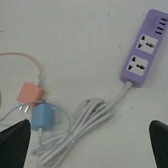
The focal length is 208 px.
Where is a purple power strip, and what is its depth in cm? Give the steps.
Location: (145, 55)
Endpoints: (133, 42), (156, 52)
Size in pixels = sqrt((156 - 133)^2 + (52 - 42)^2) = 25 px
Real size: about 4.8 cm
Depth = focal length * real size / size in pixels = 208 * 4.8 / 25 = 39.9 cm
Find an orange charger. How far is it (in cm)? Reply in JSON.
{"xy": [31, 93], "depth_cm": 41.0}
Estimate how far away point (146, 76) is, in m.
0.393
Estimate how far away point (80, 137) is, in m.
0.413
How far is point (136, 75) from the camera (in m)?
0.395
